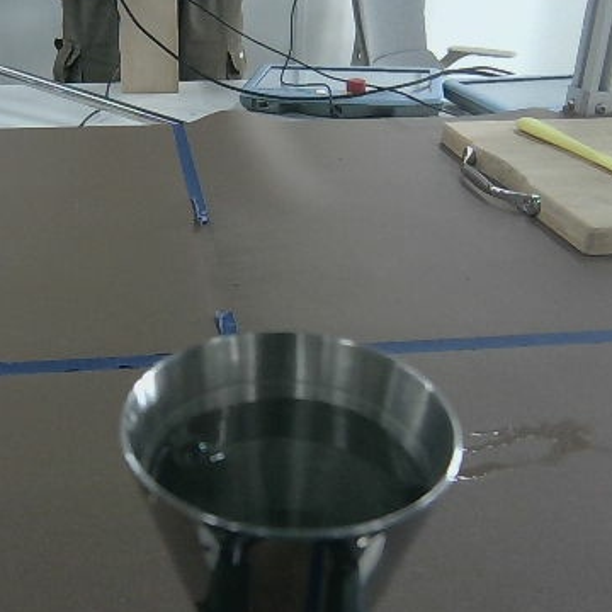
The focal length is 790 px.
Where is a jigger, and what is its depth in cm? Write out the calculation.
Location: (291, 497)
Endpoints: (169, 553), (457, 422)
Apparent size = sqrt((457 - 169)^2 + (553 - 422)^2) = 316 px
Physical size: about 5.2 cm
Depth = focal length * physical size / apparent size = 790 * 5.2 / 316 = 13.0 cm
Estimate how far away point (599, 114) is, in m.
0.72
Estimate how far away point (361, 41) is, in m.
2.12
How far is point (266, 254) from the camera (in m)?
0.45
